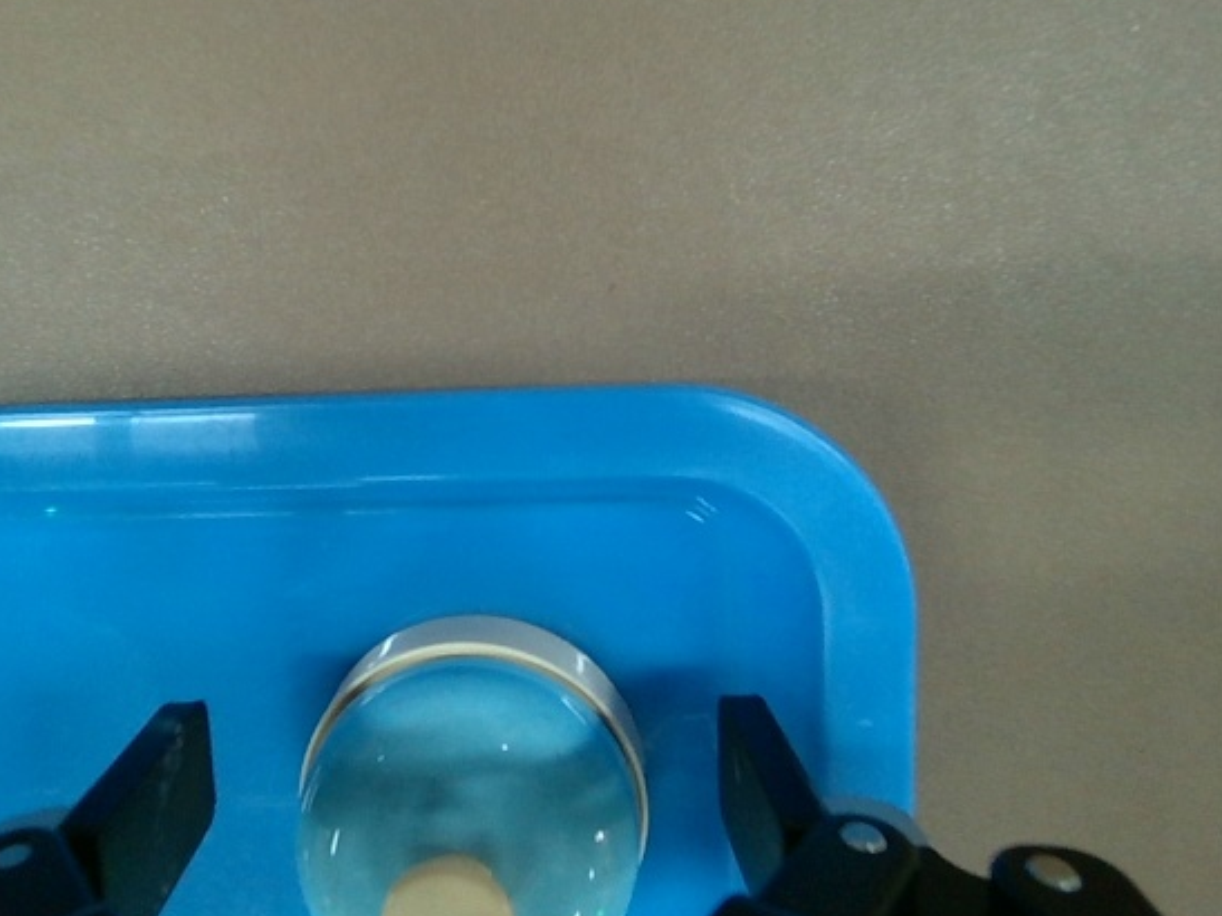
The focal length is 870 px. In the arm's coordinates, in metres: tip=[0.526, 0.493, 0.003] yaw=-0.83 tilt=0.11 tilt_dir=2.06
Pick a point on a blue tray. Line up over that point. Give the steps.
Blue tray: pixel (27, 575)
Going straight down, the gripper lands at: (464, 713)
Gap right in the picture ≈ -0.087 m
Gap up in the picture ≈ 0.025 m
Picture right, in the arm's axes = (cos(yaw), sin(yaw)) = (cos(-0.83), sin(-0.83)) = (0.675, -0.738)
Picture up, in the arm's axes = (-sin(yaw), cos(yaw)) = (0.738, 0.675)
Move = gap right × picture right + gap up × picture up = -0.087 × (0.675, -0.738) + 0.025 × (0.738, 0.675) = (-0.040, 0.081) m
Goal = tip + move = (0.526, 0.493) + (-0.040, 0.081) = (0.486, 0.574) m
Length of the move = √((-0.040)² + 0.081²) = 0.090 m
Lined up to begin with (within 0.02 m)? 0.090 ≥ 0.02, so no
